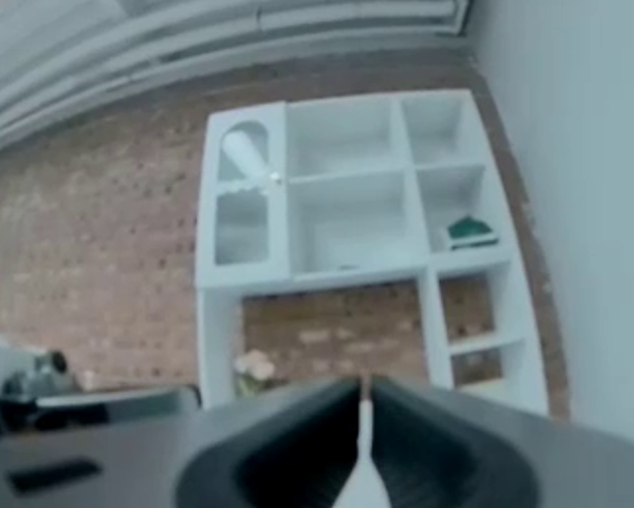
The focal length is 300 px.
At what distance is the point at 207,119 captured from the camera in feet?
4.799

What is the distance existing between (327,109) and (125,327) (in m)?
1.281

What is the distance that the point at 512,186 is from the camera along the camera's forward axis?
1143 millimetres

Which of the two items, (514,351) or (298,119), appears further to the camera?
(298,119)

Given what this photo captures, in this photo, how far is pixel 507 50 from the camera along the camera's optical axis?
3.365 ft

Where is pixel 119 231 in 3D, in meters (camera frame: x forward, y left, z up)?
(1.378, 0.991, 0.100)

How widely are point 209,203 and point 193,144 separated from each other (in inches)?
26.34

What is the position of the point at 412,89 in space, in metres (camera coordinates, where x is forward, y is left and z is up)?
(1.336, -0.471, 0.844)

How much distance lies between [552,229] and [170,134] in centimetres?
189.5

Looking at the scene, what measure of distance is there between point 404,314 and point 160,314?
102.6 centimetres

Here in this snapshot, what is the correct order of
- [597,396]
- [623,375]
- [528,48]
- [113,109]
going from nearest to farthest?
1. [623,375]
2. [597,396]
3. [528,48]
4. [113,109]

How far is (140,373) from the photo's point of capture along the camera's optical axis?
1.199 metres

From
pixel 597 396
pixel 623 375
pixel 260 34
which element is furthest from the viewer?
pixel 260 34

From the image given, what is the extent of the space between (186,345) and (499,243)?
123.9cm

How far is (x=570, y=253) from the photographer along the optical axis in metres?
0.883

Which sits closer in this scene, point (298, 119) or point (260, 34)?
point (298, 119)

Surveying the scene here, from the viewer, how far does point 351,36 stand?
132.9cm

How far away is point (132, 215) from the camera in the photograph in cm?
138.7

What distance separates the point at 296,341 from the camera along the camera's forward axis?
3.726ft

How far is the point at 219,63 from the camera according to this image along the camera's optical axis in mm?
1530

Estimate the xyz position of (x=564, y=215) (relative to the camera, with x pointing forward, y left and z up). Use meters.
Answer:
(0.888, -0.929, 0.136)

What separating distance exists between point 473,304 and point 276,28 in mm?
1631

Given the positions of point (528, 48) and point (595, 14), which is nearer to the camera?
point (595, 14)
